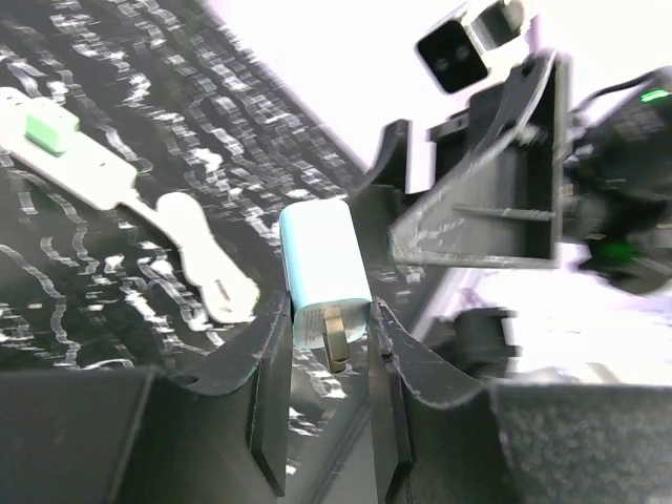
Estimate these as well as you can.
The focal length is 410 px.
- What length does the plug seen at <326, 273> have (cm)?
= 5.9
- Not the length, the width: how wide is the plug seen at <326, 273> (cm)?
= 2.5
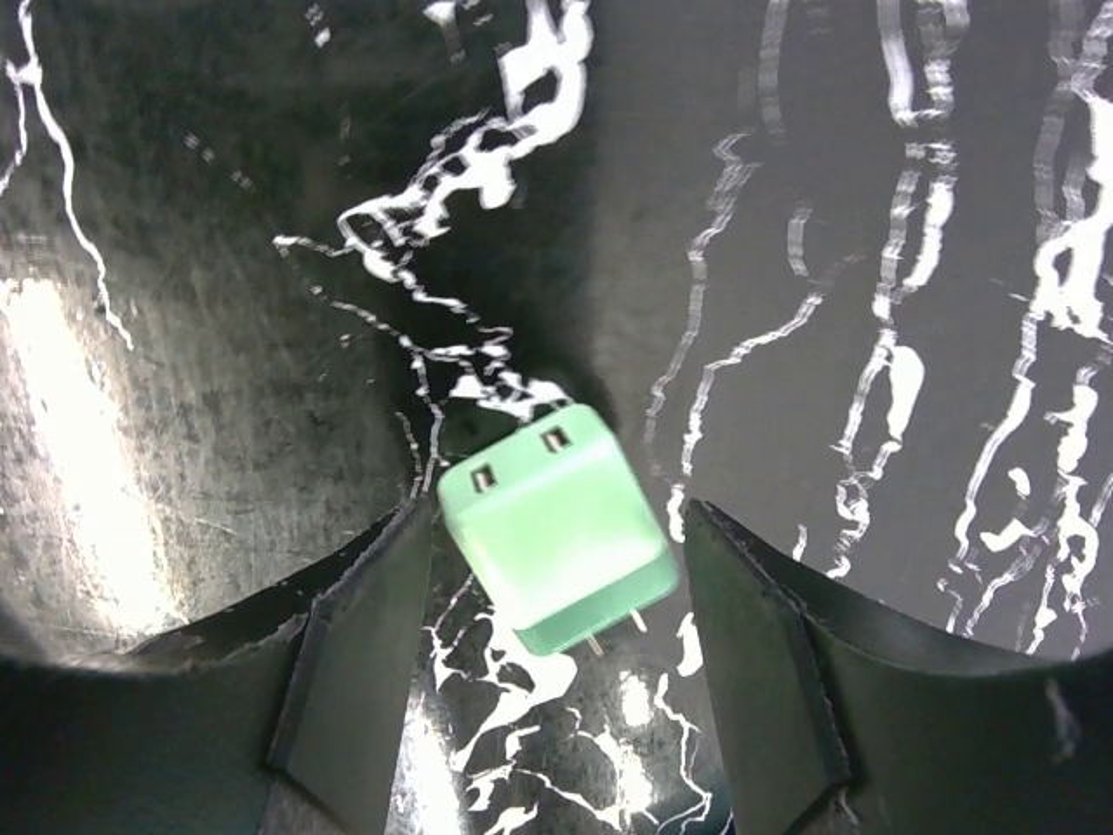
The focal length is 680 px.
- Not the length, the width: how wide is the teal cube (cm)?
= 4.0
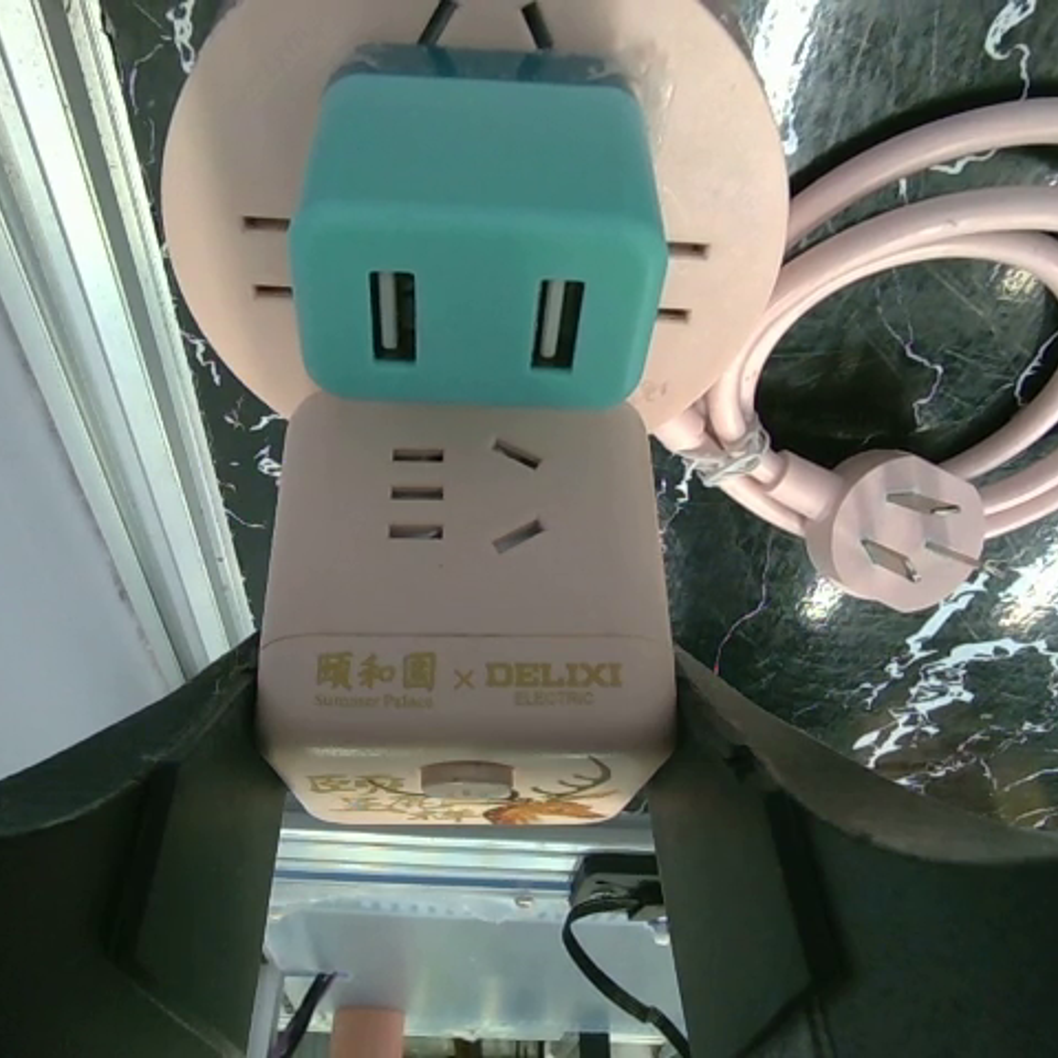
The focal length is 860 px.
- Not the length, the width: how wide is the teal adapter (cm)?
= 3.8
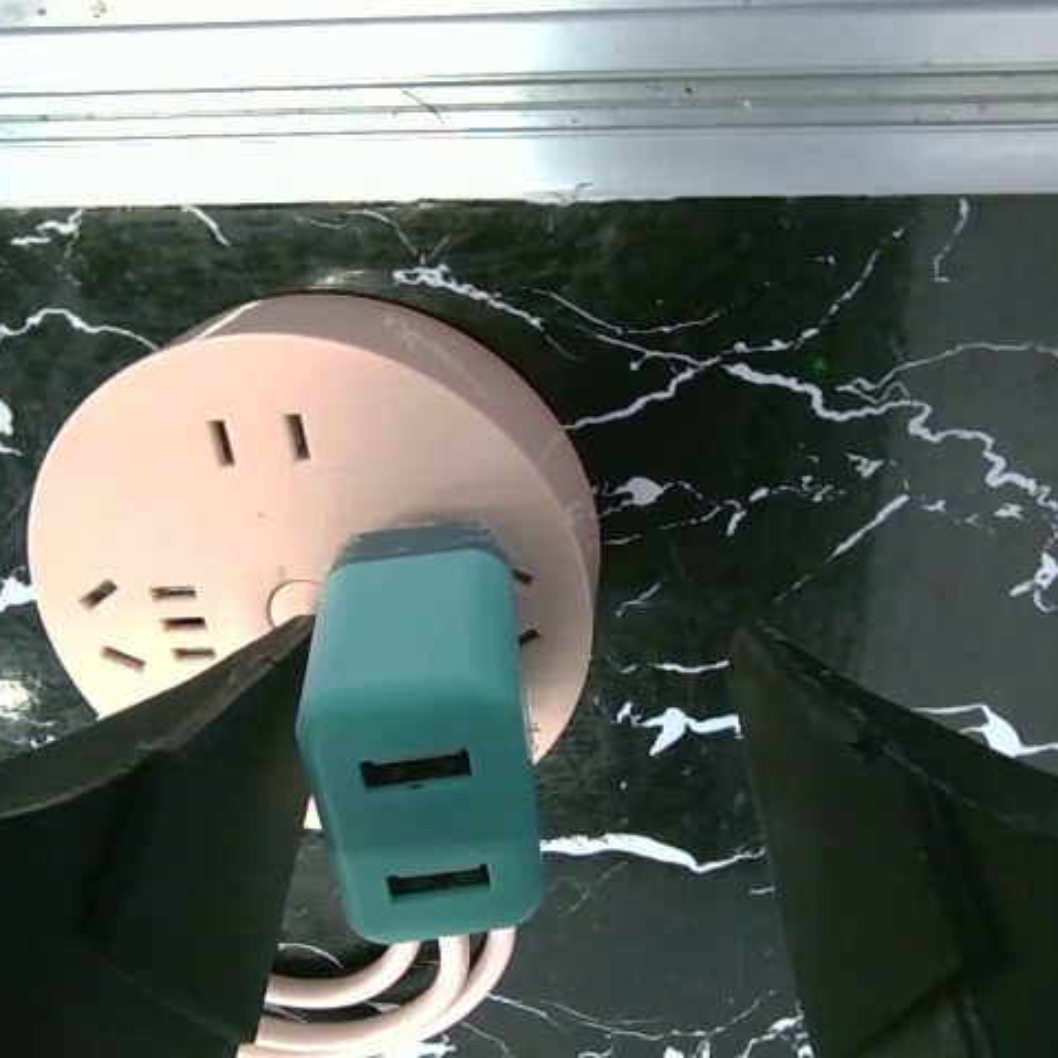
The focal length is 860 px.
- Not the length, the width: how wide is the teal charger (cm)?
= 2.8
